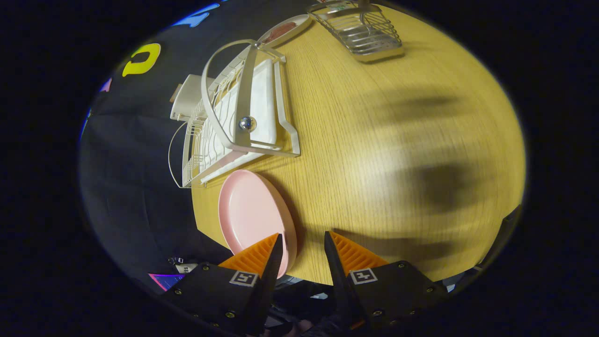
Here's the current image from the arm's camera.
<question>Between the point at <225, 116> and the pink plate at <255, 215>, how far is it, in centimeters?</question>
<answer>Approx. 30.4 centimetres</answer>
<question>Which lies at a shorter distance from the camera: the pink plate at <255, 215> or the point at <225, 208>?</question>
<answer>The pink plate at <255, 215></answer>
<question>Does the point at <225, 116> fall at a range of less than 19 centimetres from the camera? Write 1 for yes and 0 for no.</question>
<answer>0</answer>
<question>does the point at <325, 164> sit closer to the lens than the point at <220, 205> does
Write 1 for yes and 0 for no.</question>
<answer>1</answer>
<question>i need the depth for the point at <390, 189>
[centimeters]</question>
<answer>Approx. 11.3 centimetres</answer>
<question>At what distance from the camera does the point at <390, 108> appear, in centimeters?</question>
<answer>Approx. 11.4 centimetres</answer>
